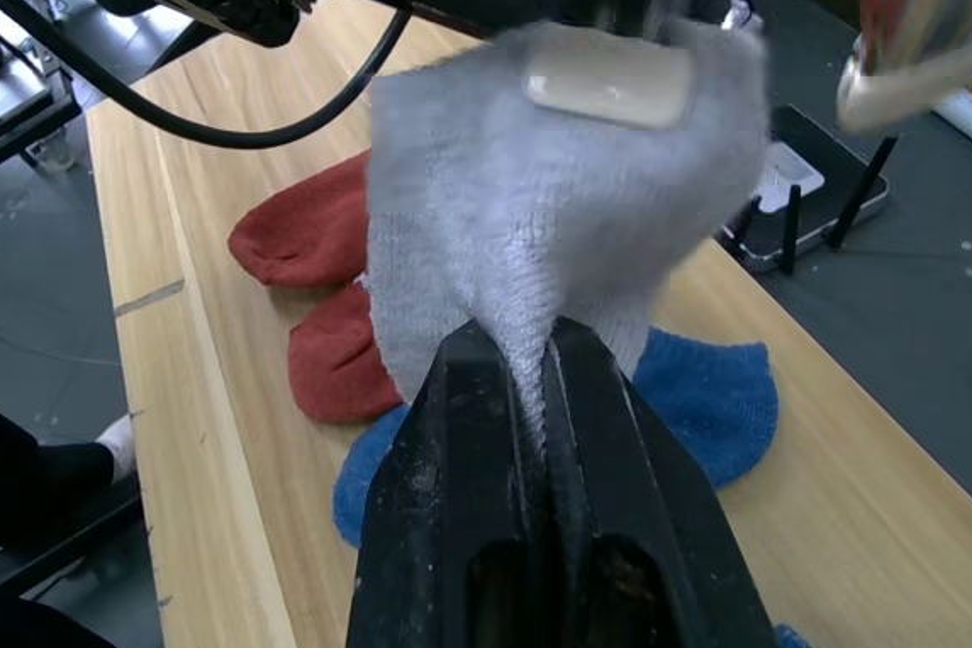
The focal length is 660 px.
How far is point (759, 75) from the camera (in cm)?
10.1
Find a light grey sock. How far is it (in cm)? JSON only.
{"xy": [523, 214], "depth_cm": 9.1}
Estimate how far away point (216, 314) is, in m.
0.348
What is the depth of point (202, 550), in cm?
27.3
